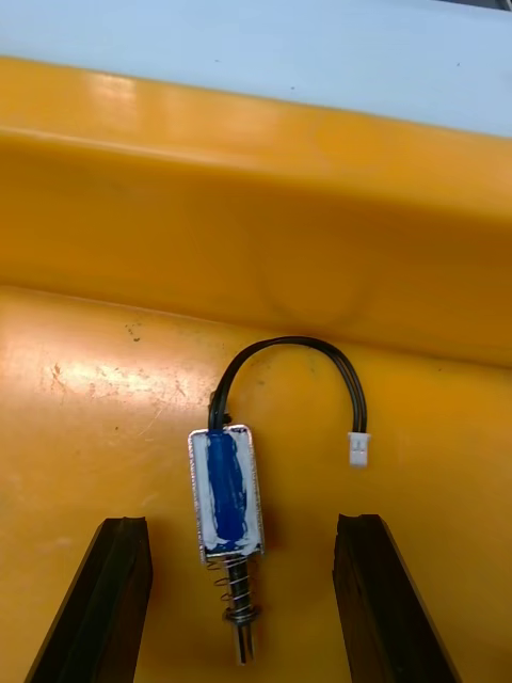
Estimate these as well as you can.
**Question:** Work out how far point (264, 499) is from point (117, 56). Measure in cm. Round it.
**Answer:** 18 cm.

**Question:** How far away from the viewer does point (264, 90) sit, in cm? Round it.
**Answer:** 17 cm.

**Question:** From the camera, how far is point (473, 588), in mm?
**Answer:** 107 mm.

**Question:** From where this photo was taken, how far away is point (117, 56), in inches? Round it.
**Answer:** 7 in.

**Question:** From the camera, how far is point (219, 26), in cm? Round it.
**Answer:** 18 cm.

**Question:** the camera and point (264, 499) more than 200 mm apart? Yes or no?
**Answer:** No.

